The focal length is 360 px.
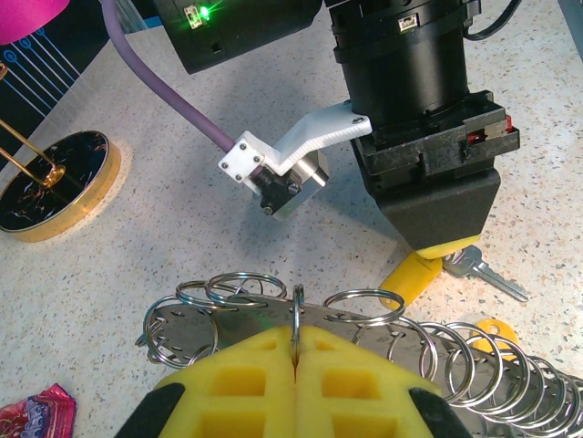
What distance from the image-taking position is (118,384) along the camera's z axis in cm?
25.5

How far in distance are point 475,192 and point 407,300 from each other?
0.280 ft

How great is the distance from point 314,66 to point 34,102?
463mm

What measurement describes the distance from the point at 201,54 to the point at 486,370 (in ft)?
0.57

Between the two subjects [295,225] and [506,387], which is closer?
[506,387]

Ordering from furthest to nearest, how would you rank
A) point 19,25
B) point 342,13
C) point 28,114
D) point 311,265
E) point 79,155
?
point 28,114, point 79,155, point 19,25, point 311,265, point 342,13

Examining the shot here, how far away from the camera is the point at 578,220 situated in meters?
0.22

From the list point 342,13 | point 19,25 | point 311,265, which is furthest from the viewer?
point 19,25

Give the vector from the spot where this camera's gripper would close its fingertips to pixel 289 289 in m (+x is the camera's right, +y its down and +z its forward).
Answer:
(-0.003, 0.017, 0.162)

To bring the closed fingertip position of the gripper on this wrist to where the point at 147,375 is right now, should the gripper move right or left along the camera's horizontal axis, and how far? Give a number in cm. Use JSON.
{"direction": "left", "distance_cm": 10.5}

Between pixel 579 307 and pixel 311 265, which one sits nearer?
pixel 579 307

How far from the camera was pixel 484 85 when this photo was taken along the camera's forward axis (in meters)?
0.31

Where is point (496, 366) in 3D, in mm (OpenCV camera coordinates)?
(85, 61, 145)

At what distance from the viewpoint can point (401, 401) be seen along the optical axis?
60mm

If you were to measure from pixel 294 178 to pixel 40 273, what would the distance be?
1.034 feet

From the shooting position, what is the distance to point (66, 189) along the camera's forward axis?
0.39 meters

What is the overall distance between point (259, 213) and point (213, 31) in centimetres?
18.7

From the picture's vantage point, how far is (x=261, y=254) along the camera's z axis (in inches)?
11.07

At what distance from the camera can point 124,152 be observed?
16.98 inches

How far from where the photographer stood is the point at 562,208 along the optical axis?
225mm

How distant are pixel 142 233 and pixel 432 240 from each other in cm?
26.6

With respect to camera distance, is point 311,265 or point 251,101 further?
point 251,101

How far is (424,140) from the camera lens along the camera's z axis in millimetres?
142

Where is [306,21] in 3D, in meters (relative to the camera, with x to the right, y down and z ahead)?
(0.006, -0.079, 0.142)

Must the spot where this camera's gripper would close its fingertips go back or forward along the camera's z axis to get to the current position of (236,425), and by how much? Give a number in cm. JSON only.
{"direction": "back", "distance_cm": 3.2}

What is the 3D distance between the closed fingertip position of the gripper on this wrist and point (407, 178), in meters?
0.10

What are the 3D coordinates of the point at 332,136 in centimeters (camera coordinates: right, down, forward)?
(1.9, -3.8, 16.7)
